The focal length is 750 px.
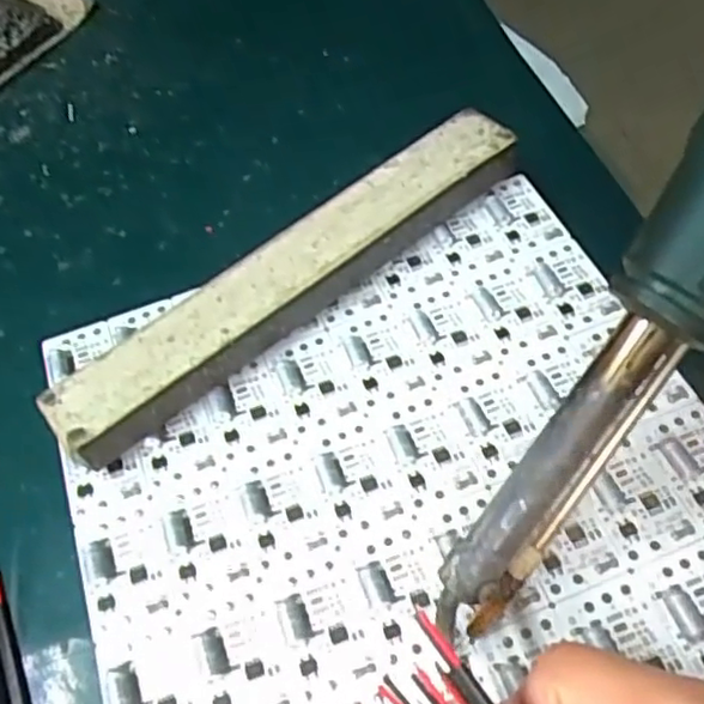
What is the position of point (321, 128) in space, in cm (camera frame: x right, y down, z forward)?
(-1.6, -11.4, 38.5)

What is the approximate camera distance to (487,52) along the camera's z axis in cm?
41.4

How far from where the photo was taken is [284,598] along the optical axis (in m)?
0.227

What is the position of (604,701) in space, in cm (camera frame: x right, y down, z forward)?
(5.6, 7.7, 16.7)

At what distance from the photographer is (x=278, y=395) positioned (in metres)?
0.266

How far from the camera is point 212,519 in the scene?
0.242 m

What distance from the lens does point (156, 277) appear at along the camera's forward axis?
339 mm

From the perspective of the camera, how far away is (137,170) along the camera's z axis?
0.375m

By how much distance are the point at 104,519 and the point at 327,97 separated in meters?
0.251

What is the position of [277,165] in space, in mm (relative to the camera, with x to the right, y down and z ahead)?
(-37, -91, 370)

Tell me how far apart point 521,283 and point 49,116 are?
274 mm

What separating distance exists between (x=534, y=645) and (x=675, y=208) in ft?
0.407

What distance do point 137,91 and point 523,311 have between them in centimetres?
25.7

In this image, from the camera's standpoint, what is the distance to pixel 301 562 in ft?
0.763

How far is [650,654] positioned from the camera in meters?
0.208

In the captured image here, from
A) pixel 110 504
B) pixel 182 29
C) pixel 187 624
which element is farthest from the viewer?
pixel 182 29

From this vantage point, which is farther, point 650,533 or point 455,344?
point 455,344

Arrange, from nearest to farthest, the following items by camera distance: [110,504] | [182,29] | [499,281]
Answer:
[110,504]
[499,281]
[182,29]

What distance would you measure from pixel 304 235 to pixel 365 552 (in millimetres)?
115

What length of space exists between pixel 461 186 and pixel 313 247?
0.064 m

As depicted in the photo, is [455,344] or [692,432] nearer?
[692,432]

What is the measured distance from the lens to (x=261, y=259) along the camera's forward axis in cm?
27.1

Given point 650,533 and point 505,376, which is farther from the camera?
point 505,376
